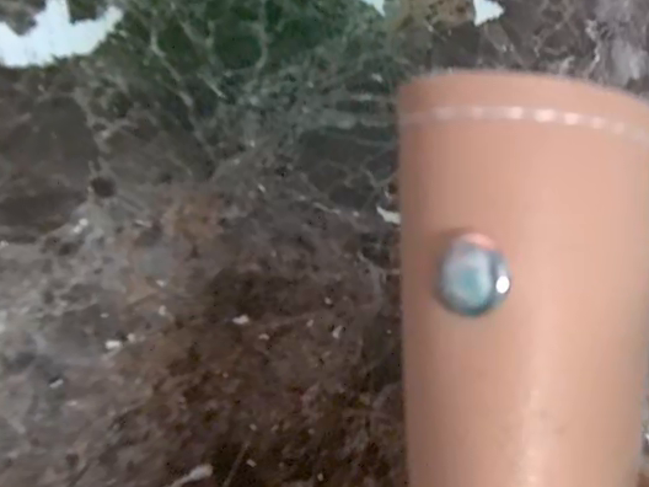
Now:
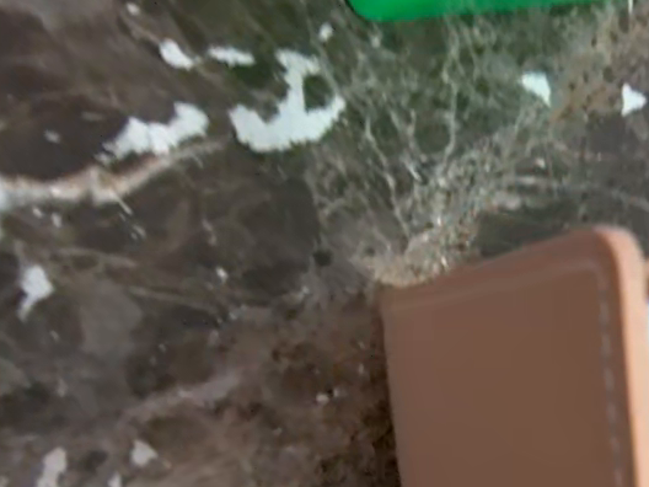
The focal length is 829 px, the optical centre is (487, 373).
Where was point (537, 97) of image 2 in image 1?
[368, 6]
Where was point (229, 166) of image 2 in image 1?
out of view
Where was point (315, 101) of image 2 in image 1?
[83, 11]
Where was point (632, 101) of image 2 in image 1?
[486, 10]
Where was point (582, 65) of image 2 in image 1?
out of view
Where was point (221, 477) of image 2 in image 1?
out of view
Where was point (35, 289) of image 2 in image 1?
out of view
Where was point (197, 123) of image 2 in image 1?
out of view
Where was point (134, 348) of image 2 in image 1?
out of view
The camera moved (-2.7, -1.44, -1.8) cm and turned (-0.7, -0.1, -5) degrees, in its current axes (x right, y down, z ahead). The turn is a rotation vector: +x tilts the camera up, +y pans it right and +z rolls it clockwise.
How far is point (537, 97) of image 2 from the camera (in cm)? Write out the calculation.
In image 1: (368, 6)
Lens distortion: small, but non-square pixels can throw off triangulation
Depth ≈ 17.4 cm
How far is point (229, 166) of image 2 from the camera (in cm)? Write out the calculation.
In image 1: out of view, so can't triangulate
Depth ≈ 13.5 cm
